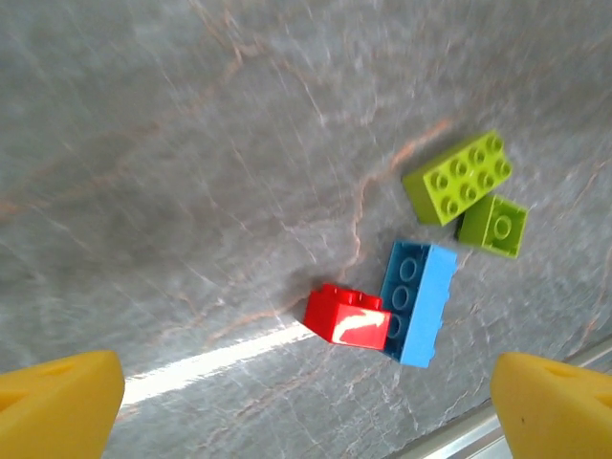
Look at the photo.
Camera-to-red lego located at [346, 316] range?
Looks like 17.7 cm.
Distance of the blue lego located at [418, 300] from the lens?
Looks like 19.3 cm.
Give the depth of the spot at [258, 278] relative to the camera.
Depth: 19.1 cm.
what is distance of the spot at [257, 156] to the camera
About 18.9 cm.
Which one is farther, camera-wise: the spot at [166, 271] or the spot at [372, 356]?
The spot at [372, 356] lies farther out.
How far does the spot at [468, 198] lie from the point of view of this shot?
I'd estimate 21.3 cm.
